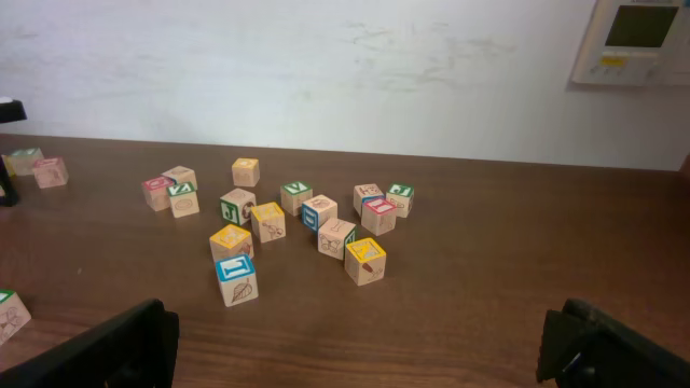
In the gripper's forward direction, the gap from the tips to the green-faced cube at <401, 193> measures 0.33 meters.
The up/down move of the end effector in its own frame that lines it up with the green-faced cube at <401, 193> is 0.11 meters down.
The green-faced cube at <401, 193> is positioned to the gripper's right.
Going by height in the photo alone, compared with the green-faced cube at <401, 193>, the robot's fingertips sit lower.
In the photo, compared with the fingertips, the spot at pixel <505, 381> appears lower.
